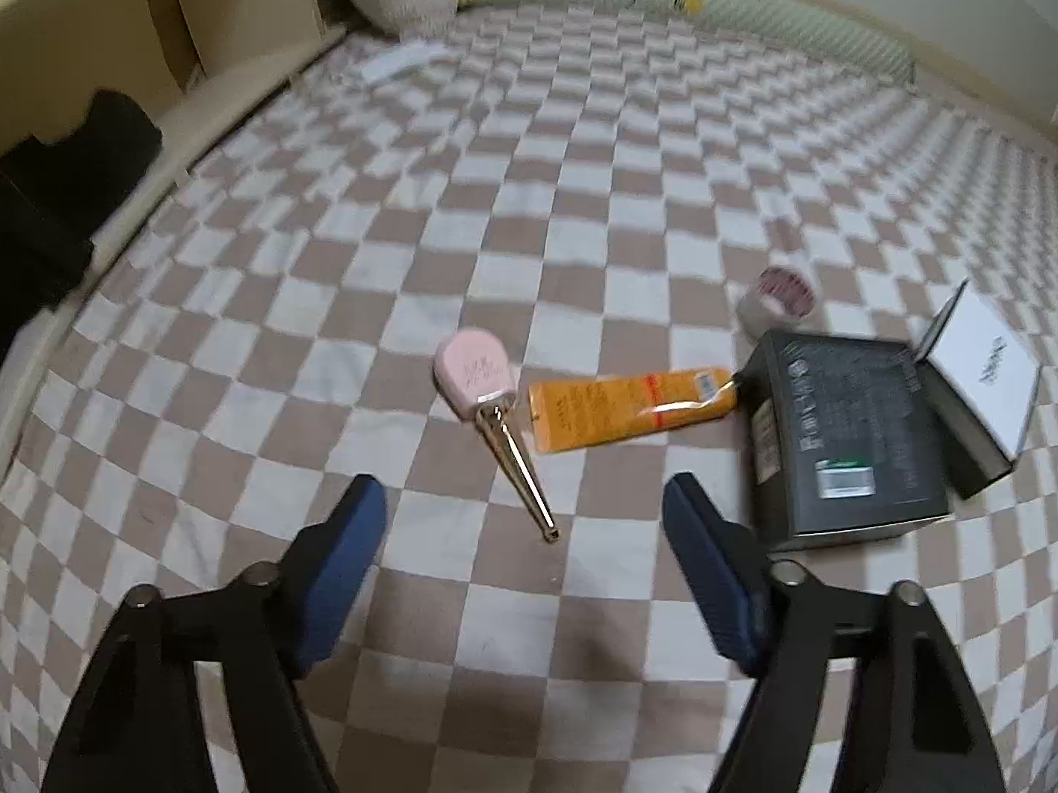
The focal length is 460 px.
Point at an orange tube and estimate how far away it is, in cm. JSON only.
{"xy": [571, 414], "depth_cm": 21.9}
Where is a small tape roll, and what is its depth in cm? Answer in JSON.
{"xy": [779, 299], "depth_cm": 23.1}
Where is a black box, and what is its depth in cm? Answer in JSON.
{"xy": [846, 447], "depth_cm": 16.2}
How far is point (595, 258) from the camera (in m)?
0.276
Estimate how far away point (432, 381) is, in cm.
23.0
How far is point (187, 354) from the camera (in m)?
0.230
